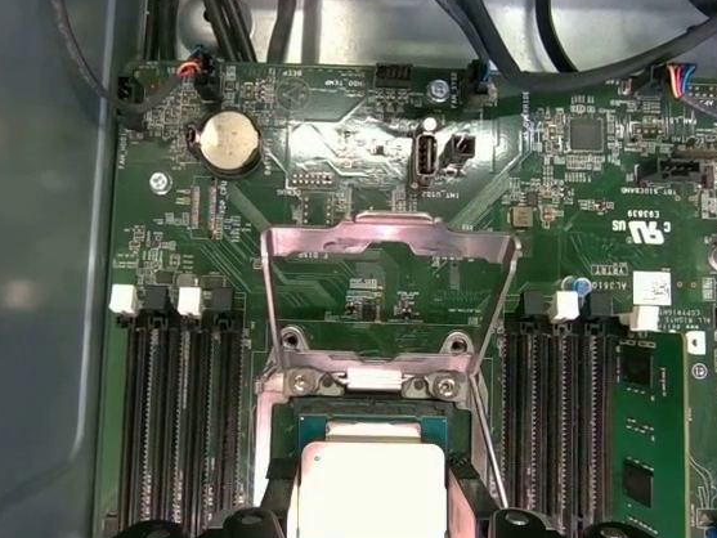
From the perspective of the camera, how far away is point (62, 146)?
14.4cm

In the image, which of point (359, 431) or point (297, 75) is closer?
point (359, 431)

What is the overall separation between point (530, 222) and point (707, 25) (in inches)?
3.30

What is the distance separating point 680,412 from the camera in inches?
5.56

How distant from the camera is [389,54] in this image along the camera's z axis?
0.633ft

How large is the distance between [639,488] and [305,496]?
98 mm

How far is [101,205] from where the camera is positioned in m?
0.167

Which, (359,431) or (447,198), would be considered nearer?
(359,431)

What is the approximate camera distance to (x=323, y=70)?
0.178 m

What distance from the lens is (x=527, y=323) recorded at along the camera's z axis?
0.527 feet

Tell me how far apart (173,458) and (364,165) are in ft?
0.380

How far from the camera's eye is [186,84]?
0.175 meters

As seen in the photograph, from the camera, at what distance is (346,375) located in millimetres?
163

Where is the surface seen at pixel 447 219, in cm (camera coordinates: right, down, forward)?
(3.0, -1.7, 17.5)

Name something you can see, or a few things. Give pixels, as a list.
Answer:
- cpu cover (384, 232)

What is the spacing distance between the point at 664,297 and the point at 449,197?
0.265ft

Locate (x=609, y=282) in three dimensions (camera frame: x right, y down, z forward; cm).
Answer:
(8.5, 0.5, 17.5)
